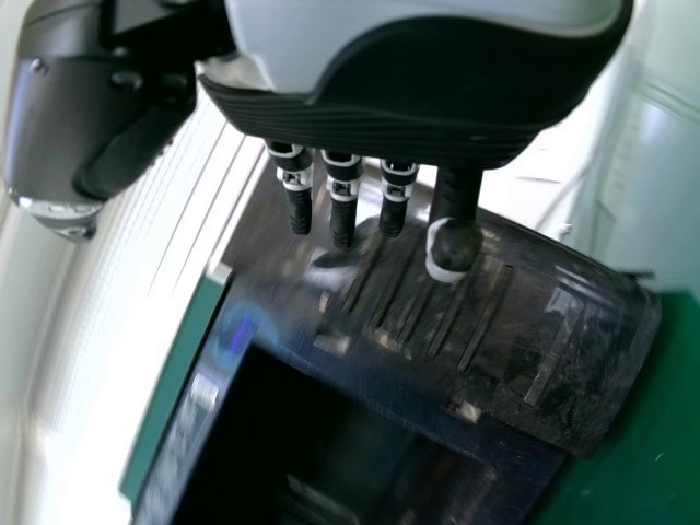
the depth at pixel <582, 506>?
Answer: 7.5 inches
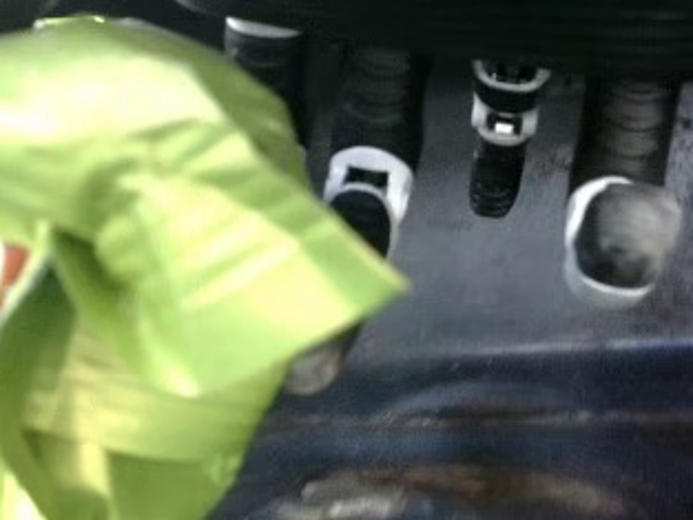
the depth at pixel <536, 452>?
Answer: 11.8 inches
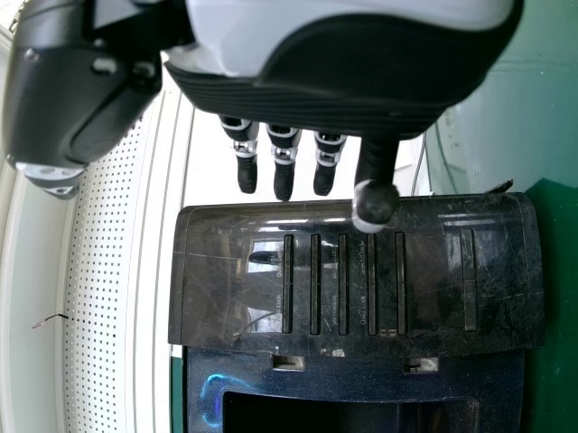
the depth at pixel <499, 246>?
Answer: 7.7 inches
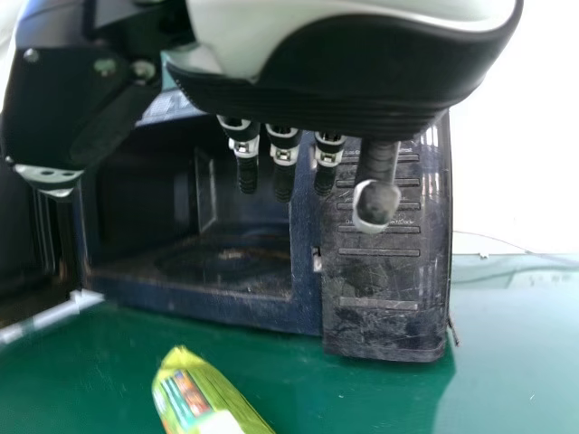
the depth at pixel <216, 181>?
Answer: 25.5 inches
